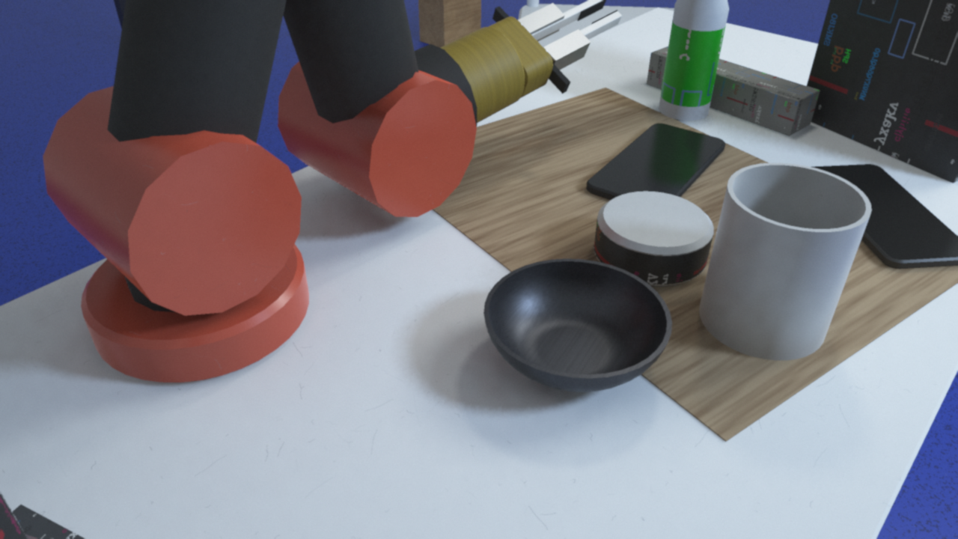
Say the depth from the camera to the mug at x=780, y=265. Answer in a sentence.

It's roughly 43.9 cm from the lens.

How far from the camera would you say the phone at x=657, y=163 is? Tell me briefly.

67.7 cm or so.

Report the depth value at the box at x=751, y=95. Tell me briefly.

Looks like 75.7 cm.

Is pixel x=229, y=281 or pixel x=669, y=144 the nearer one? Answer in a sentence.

Pixel x=229, y=281 is the nearer one.

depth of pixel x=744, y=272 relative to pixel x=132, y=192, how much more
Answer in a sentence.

That's about 6.7 cm.

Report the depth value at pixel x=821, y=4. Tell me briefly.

Maybe 334.8 cm.

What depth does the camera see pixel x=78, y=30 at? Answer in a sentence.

The camera is 301.3 cm from pixel x=78, y=30.

